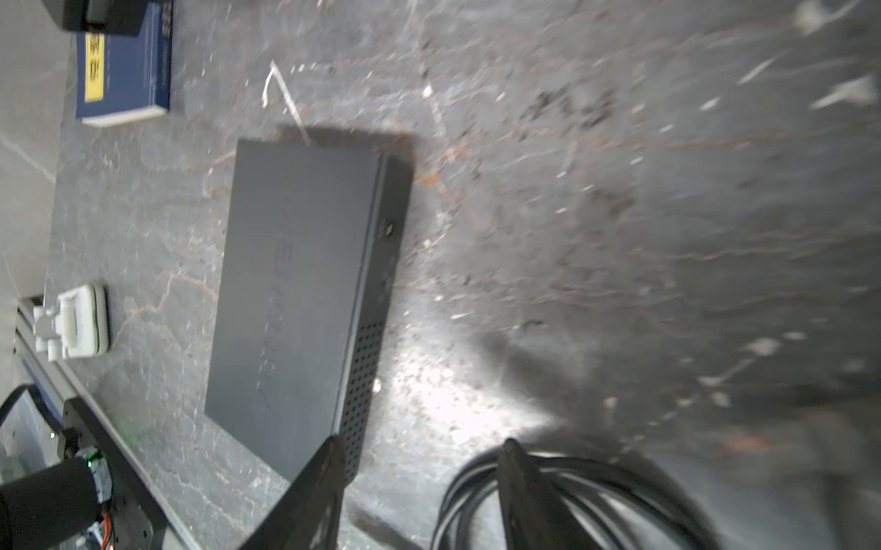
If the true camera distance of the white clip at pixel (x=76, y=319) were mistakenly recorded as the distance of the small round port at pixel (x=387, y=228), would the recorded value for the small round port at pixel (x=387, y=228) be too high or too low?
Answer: too high
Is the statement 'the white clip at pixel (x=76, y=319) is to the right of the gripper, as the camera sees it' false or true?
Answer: false
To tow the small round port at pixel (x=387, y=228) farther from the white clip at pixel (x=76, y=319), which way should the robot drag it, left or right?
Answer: right
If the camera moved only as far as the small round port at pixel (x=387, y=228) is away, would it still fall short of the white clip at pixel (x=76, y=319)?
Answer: yes
